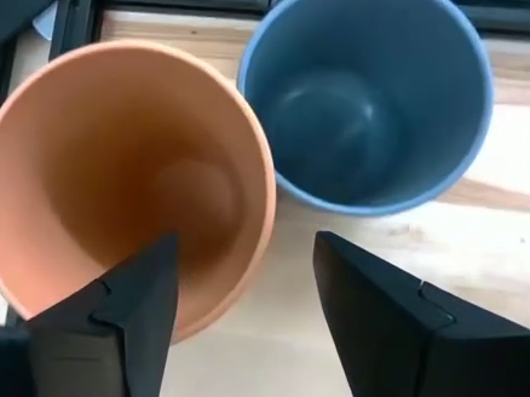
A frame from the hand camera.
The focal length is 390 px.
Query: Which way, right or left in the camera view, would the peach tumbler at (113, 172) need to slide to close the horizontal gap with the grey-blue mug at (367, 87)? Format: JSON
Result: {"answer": "right"}
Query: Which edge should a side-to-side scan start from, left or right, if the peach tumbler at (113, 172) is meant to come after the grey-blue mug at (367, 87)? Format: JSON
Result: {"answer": "right"}
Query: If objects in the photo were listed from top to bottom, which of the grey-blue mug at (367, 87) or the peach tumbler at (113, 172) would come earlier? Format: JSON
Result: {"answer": "the grey-blue mug"}
